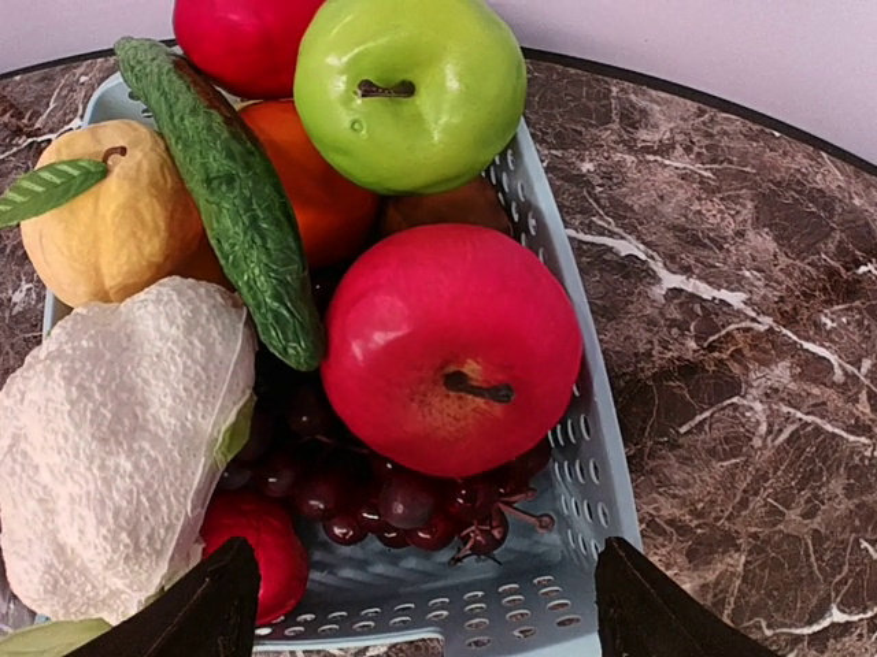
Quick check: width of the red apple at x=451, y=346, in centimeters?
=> 6.9 centimeters
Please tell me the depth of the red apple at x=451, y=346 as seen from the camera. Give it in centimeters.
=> 11.4 centimeters
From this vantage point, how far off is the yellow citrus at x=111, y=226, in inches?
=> 5.0 inches
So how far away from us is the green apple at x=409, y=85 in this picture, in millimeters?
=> 123 millimeters
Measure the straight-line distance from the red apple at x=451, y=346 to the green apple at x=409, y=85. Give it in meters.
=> 0.076 meters
